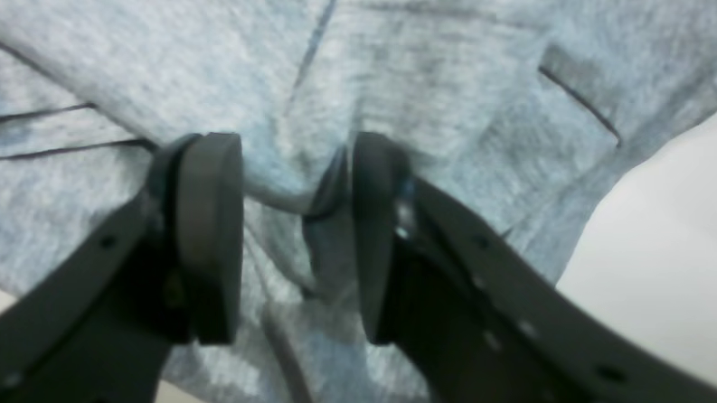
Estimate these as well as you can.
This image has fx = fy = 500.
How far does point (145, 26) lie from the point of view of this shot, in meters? 0.127
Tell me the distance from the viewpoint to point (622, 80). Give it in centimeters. 16.4
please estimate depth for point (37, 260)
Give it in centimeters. 12.2
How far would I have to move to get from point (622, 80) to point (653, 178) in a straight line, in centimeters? 4.3
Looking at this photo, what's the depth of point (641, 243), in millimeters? 190
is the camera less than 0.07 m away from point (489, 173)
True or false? False.
